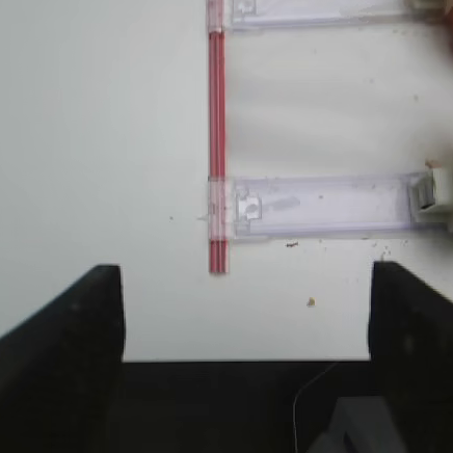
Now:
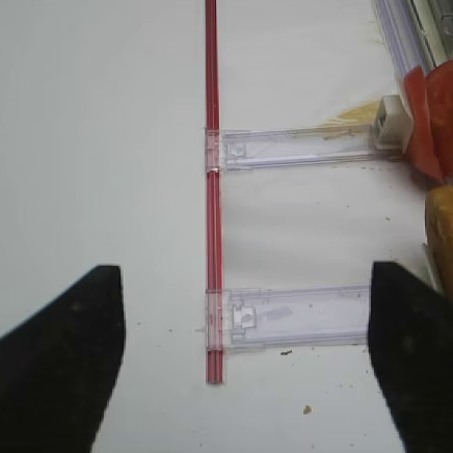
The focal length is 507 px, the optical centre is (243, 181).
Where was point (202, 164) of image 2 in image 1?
[202, 22]
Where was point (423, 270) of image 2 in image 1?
[452, 163]
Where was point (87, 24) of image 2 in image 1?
out of view
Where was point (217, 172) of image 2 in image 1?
[221, 34]
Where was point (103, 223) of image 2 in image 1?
[90, 95]
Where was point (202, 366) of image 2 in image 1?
[204, 256]
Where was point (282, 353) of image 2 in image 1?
[287, 245]
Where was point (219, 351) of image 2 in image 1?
[222, 242]
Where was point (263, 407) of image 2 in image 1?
[266, 298]
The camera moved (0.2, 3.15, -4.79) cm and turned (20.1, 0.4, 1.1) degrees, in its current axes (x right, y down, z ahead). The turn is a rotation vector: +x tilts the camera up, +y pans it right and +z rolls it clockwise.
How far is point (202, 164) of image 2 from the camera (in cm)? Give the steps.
Match in image 1: (202, 22)
Lens distortion: small
Without the rotation = (202, 22) rotated by (-20.1, -0.4, -1.1) degrees = (199, 206)
Parallax in y = 206 - 164 = 42 px
Pixels from centre = 206 - 181 = 25 px
Depth = (focal length * move down - pixels from centre * move ahead) / parallax = (507 * 3.15 - 25 * (-4.79)) / 42 = (1597.05 - (-119.75)) / 42 = 1716.8 / 42 = 40.9 cm
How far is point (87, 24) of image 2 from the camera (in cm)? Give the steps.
Match in image 1: out of view, so can't triangulate
Depth: about 49.9 cm
